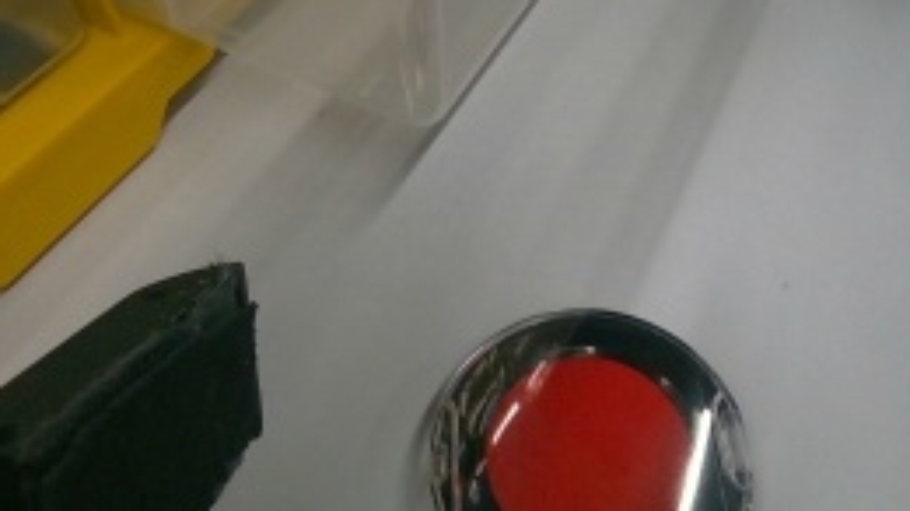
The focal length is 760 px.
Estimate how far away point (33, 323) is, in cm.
16.1
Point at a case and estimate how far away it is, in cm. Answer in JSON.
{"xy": [589, 463], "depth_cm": 14.6}
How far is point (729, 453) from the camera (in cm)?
14.9
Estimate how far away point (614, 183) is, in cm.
19.8
